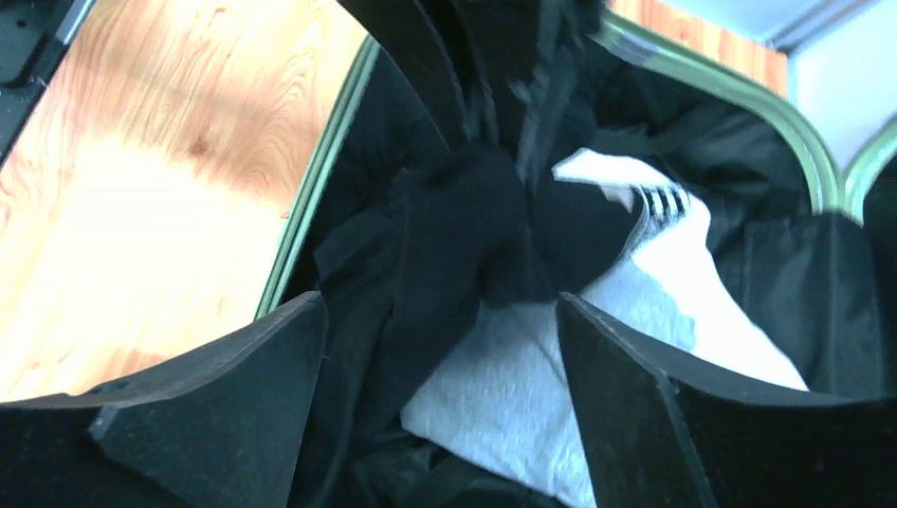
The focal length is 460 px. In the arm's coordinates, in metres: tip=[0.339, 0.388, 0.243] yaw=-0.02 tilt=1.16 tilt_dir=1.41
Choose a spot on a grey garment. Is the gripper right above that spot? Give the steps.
Grey garment: pixel (490, 407)
Spot straight below the gripper: (422, 308)
Error right in the image ≈ 0.079 m
Error up in the image ≈ -0.041 m
Image right, in the arm's axes = (cos(yaw), sin(yaw)) = (cos(-0.02), sin(-0.02)) = (1.000, -0.020)
Image up, in the arm's axes = (-sin(yaw), cos(yaw)) = (0.020, 1.000)
Move = error right × image right + error up × image up = 0.079 × (1.000, -0.020) + (-0.041) × (0.020, 1.000) = (0.078, -0.043) m
Goal = tip + move = (0.339, 0.388) + (0.078, -0.043) = (0.417, 0.345) m
Length of the move = √(0.078² + (-0.043)²) = 0.089 m
Lined up (within 0.02 m)? 0.089 ≥ 0.02, so no
